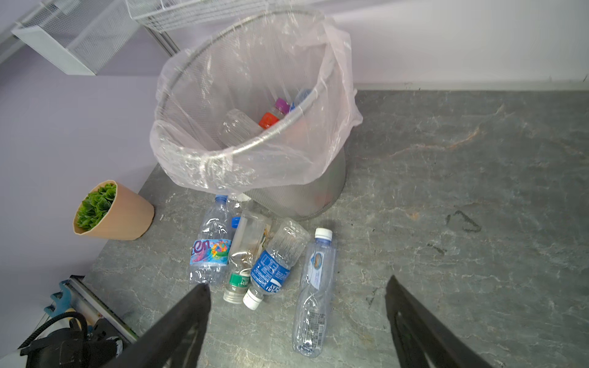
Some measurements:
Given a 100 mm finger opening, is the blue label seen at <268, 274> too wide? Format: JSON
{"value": false}
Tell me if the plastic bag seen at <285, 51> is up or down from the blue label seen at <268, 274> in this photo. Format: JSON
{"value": "up"}
